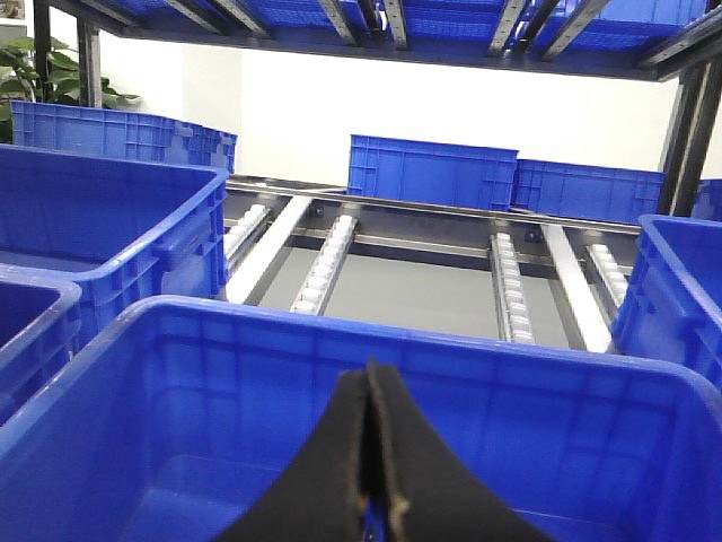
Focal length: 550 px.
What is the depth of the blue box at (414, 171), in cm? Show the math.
True size ≈ 37.4 cm
Opposite edges: (349, 165), (512, 181)
Apparent size = √((512 − 349)² + (181 − 165)²) = 164 px
Depth = focal length × true size / apparent size = 550 × 37.4 / 164 = 125.4 cm
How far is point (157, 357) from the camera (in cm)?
44.1
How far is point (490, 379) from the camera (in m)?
0.410
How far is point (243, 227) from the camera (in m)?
0.929
